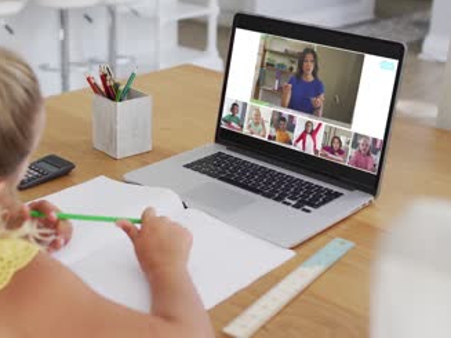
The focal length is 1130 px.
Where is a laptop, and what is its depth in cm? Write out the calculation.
Pixel: (290, 130)
Edges: (213, 213), (378, 39)
Span in the image = √((378 − 213)² + (213 − 39)²) = 240 px
True span ≈ 38.8 cm
Depth = focal length × true span ÷ span in the image = 1130 × 38.8 ÷ 240 = 182.7 cm
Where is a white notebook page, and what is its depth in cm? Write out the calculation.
Pixel: (119, 260)
Edges: (47, 199), (287, 260)
Span in the image = √((287 − 47)² + (260 − 199)²) = 248 px
True span ≈ 35.7 cm
Depth = focal length × true span ÷ span in the image = 1130 × 35.7 ÷ 248 = 162.7 cm
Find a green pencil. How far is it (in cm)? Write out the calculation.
Pixel: (84, 217)
Edges: (31, 214), (139, 221)
Span in the image = √((139 − 31)² + (221 − 214)²) = 108 px
True span ≈ 15.7 cm
Depth = focal length × true span ÷ span in the image = 1130 × 15.7 ÷ 108 = 164.3 cm
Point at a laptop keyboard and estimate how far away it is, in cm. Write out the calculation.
Pixel: (265, 181)
Edges: (185, 164), (339, 196)
Span in the image = √((339 − 185)² + (196 − 164)²) = 157 px
True span ≈ 25.6 cm
Depth = focal length × true span ÷ span in the image = 1130 × 25.6 ÷ 157 = 184.3 cm
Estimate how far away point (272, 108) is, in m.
1.89
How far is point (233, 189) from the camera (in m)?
1.82
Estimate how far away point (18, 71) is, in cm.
136.8
